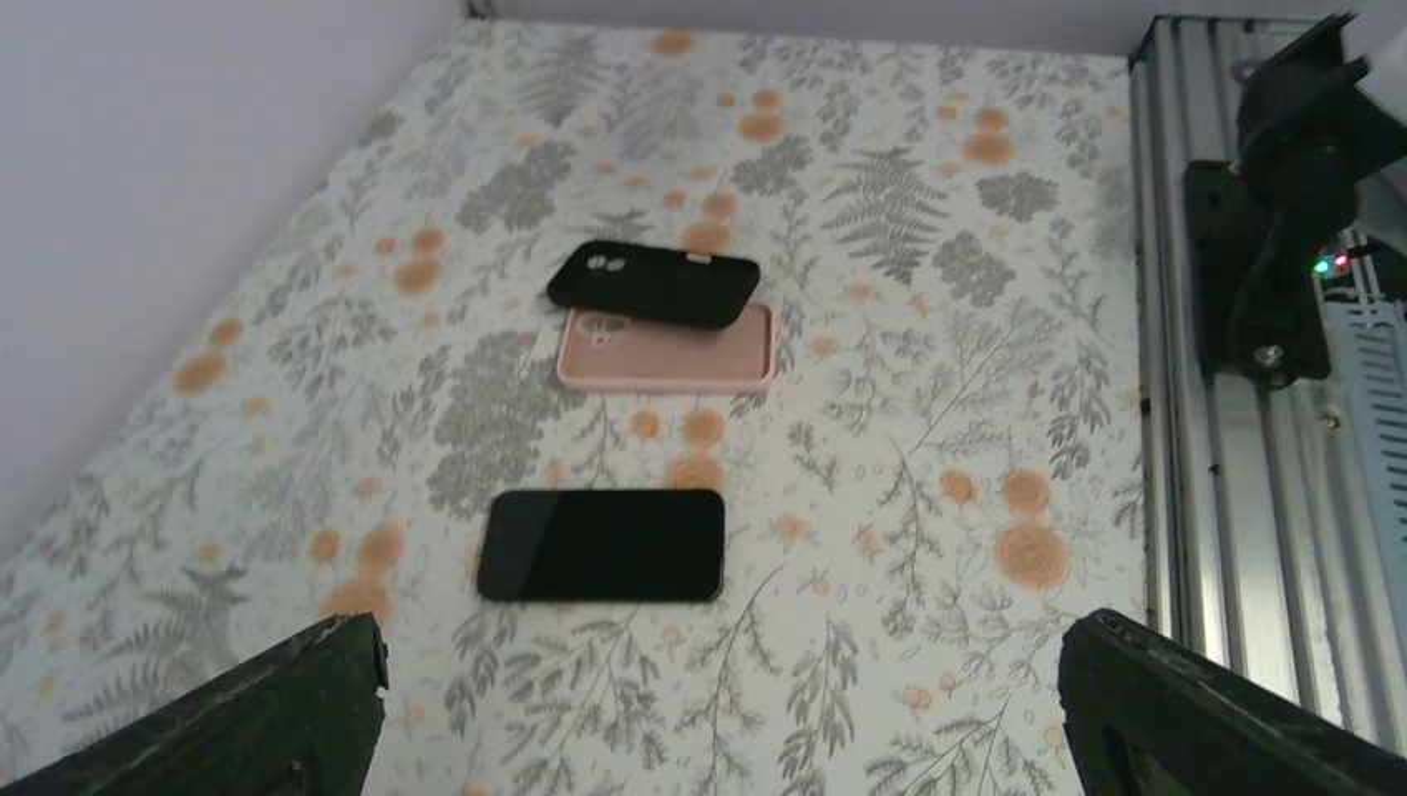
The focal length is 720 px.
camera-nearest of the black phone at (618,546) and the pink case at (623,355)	The black phone.
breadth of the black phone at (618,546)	2.7 inches.
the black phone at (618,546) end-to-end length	5.9 inches.
